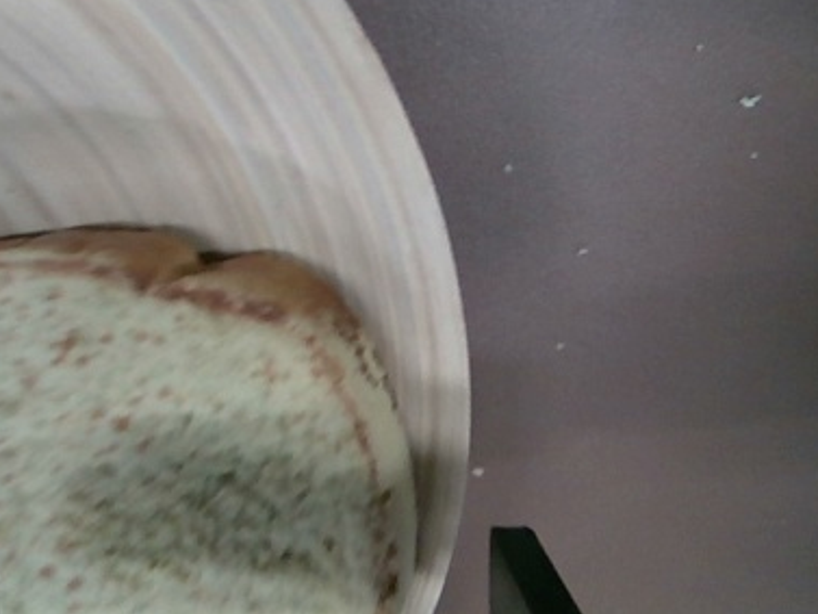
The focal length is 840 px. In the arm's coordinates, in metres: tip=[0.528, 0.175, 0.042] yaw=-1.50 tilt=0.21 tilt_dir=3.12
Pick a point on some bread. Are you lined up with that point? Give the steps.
Bread: pixel (77, 432)
Spot straight below the gripper: (242, 545)
Error right in the picture ~ -0.033 m
Error up in the picture ~ 0.020 m
Picture right, in the arm's axes = (cos(yaw), sin(yaw)) = (cos(-1.50), sin(-1.50)) = (0.071, -0.997)
Picture up, in the arm's axes = (-sin(yaw), cos(yaw)) = (0.997, 0.071)
Move = error right * picture right + error up * picture up = -0.033 * (0.071, -0.997) + 0.020 * (0.997, 0.071) = (0.018, 0.034) m
New position = tip + move = (0.528, 0.175) + (0.018, 0.034) = (0.546, 0.209) m
Distance to move = sqrt(0.018**2 + 0.034**2) = 0.038 m
Lined up (within 0.02 m)? 0.038 >= 0.02, so no
